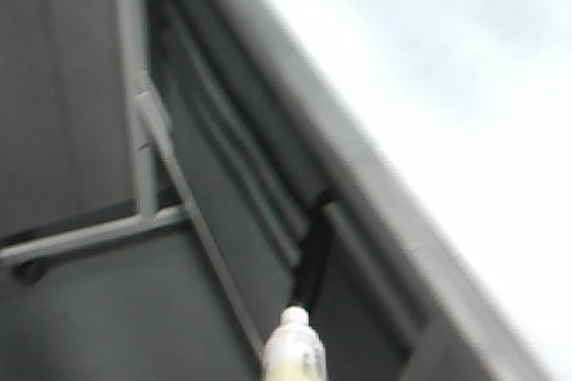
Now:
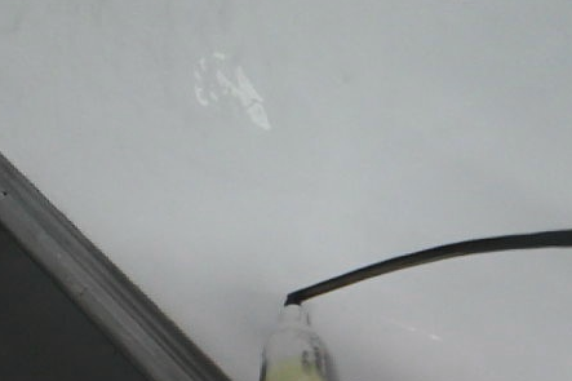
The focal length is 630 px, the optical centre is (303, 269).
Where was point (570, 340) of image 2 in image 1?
out of view
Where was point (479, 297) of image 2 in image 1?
out of view
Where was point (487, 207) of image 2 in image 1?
out of view
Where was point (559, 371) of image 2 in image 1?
out of view
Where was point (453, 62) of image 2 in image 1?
out of view
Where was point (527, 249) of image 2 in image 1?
out of view
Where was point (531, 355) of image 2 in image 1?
out of view
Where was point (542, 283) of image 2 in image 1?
out of view
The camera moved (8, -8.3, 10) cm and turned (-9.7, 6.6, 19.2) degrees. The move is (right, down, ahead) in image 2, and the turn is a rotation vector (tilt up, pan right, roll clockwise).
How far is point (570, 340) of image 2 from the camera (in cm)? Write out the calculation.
In image 1: out of view, so can't triangulate
Depth ≈ 15.1 cm
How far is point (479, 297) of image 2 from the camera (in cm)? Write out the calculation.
In image 1: out of view, so can't triangulate
Depth ≈ 16.1 cm
